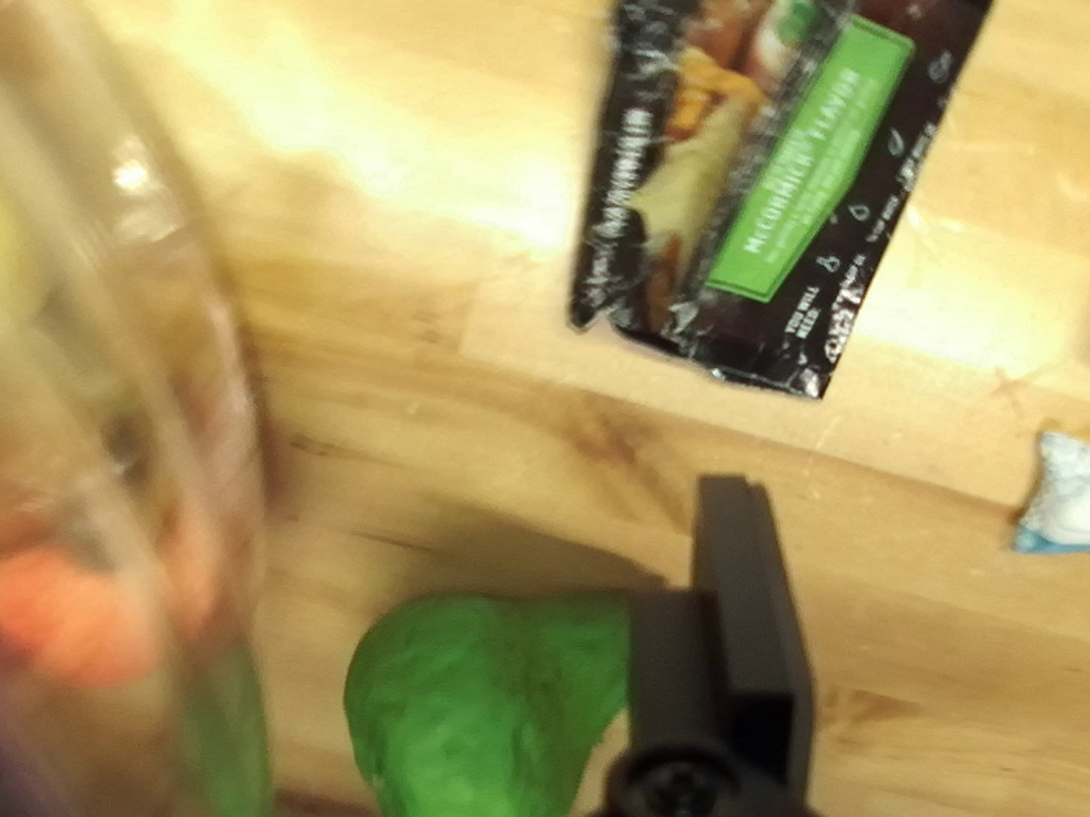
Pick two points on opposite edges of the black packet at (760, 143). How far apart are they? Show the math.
True span ~ 7.7 cm
Opposite edges: (611, 80), (902, 204)
Span in pixels = sqrt((902 - 611)**2 + (204 - 80)**2) = 316 px
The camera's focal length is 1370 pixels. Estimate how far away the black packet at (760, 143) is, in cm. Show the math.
Distance = focal length * true span / span in pixels = 1370 * 7.7 / 316 = 33.4 cm
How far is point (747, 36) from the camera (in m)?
0.308
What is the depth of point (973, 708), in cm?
41.0
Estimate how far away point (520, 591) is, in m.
0.395
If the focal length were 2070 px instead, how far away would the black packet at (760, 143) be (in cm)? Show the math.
Distance = focal length * true span / span in pixels = 2070 * 7.7 / 316 = 50.4 cm
